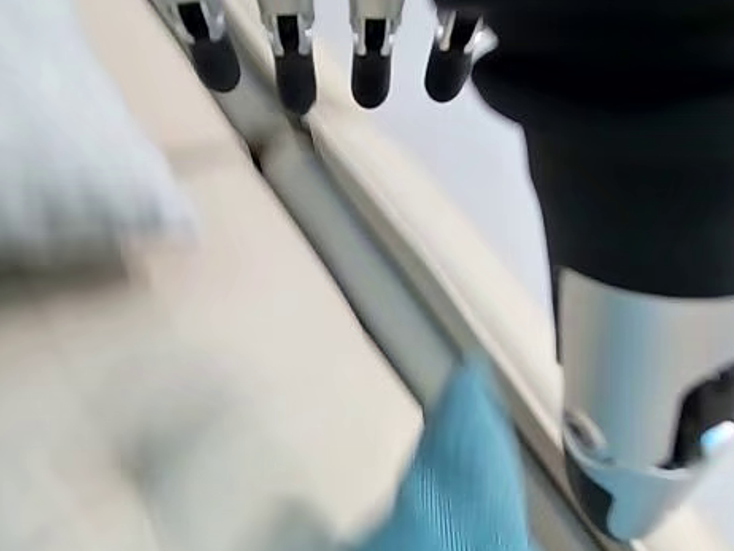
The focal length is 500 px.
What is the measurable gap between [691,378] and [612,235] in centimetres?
2.2

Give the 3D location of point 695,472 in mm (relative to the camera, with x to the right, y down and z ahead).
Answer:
(46, 28, 74)

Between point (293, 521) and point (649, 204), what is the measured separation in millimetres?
111

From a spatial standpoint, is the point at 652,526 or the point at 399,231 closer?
the point at 652,526

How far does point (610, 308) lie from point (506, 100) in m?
0.028

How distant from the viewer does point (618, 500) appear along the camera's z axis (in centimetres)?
7.9

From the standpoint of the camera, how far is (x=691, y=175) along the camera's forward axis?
0.162ft

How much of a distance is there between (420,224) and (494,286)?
0.102ft

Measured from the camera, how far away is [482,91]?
5.6 cm

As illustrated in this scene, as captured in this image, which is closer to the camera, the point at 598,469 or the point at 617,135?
the point at 617,135

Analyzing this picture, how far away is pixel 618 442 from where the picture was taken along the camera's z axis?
7.2 centimetres

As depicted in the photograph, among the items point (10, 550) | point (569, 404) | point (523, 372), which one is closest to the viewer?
point (569, 404)

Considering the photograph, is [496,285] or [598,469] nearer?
[598,469]

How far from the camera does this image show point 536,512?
0.144 meters

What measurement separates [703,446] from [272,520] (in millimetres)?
96

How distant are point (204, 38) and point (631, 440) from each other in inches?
5.54

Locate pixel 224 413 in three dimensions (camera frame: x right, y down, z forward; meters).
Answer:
(-0.039, 0.038, 0.136)

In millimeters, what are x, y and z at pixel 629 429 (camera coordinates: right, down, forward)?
(36, 21, 71)

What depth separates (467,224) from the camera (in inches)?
6.88

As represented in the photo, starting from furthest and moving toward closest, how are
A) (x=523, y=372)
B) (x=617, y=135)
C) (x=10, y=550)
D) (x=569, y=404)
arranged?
(x=523, y=372) > (x=10, y=550) > (x=569, y=404) > (x=617, y=135)

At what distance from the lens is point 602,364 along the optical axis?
0.067m

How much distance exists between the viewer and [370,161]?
17.7 cm

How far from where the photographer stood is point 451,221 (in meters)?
0.170
